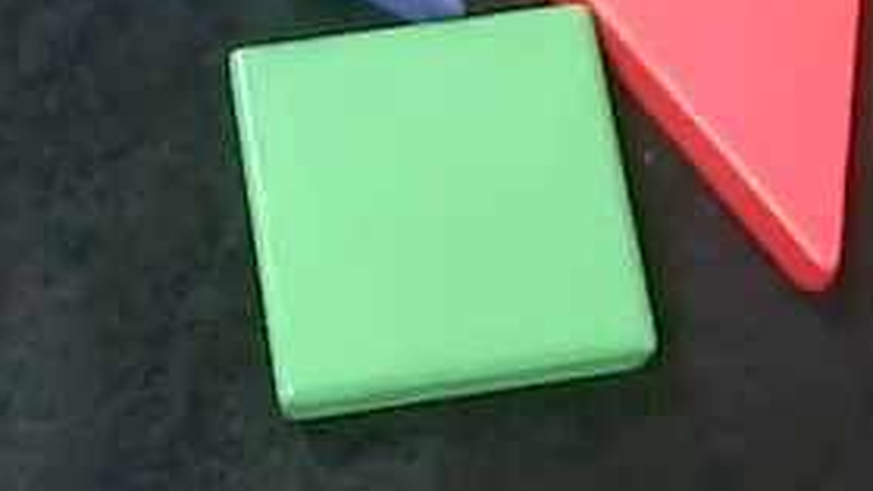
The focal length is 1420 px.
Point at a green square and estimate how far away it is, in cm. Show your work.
Pixel: (445, 236)
Edges: (254, 236), (622, 184)
Span in the image = √((622 − 254)² + (236 − 184)²) = 372 px
Real span ≈ 3.5 cm
Depth = focal length × real span ÷ span in the image = 1420 × 3.5 ÷ 372 = 13.4 cm
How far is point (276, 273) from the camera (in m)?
0.132
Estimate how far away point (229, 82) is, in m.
0.145
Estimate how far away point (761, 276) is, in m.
0.141
